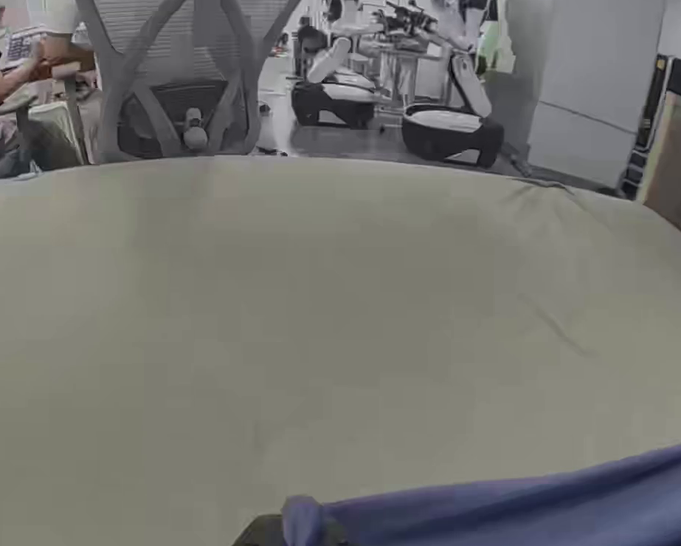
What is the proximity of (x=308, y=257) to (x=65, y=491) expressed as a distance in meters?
0.395

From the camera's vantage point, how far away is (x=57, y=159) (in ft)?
4.236

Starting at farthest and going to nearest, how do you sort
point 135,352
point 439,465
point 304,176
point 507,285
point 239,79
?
point 239,79
point 304,176
point 507,285
point 135,352
point 439,465

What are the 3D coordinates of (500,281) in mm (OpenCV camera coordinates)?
(220, 7, 555)

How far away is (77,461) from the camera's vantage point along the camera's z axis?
0.250 meters

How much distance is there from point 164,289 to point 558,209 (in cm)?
83.6

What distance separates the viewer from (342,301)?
472mm

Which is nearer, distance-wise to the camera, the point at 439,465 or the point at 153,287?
the point at 439,465

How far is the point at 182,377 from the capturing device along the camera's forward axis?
34.2 cm

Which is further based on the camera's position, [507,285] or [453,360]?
[507,285]

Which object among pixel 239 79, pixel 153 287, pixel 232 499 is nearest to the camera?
pixel 232 499

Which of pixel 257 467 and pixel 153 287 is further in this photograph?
pixel 153 287

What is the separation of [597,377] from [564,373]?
0.047 metres

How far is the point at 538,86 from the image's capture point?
276.9 cm

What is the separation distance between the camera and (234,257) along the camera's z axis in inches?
20.91

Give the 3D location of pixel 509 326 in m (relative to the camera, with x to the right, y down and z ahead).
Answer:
(0.199, 0.057, 0.468)

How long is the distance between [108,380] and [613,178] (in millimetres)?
3803

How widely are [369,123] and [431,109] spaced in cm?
77.7

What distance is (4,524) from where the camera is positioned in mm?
190

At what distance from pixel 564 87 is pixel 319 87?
1.928 m

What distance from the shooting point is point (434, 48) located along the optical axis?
3.112 meters

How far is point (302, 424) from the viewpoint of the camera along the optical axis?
31.6 cm

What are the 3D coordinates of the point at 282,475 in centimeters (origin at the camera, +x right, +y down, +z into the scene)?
(-3.9, 14.4, 27.3)
